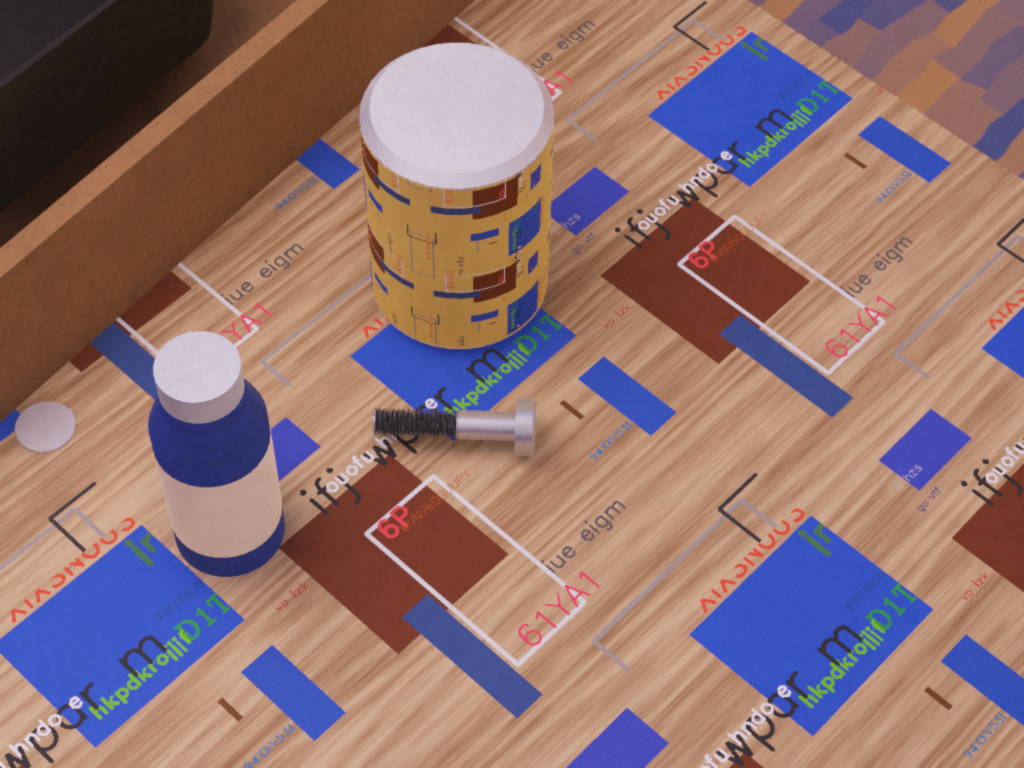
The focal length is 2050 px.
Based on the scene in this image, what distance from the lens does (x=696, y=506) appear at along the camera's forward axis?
2.633 ft

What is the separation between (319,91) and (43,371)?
0.17m

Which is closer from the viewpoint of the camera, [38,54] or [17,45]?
[38,54]

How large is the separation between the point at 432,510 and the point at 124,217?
0.558ft

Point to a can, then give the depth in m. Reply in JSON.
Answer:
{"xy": [458, 193], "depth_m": 0.758}

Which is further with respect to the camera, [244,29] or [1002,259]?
[244,29]

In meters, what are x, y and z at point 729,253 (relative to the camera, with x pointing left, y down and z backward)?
(-0.093, -0.056, -0.874)

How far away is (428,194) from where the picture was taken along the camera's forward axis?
2.495ft

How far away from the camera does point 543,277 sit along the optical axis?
840 millimetres

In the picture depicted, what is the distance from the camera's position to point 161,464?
2.397 ft

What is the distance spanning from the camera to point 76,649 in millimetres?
764

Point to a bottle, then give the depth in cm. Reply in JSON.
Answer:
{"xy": [215, 457], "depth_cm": 71.7}

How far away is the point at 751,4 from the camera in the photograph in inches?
37.76

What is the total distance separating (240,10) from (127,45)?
120 millimetres

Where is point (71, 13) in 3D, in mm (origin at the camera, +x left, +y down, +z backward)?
(194, -163, -899)

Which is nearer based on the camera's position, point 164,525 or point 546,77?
point 164,525

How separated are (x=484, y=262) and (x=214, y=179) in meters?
0.14

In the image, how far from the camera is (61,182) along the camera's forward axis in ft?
2.92

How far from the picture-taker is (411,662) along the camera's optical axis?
2.502 feet
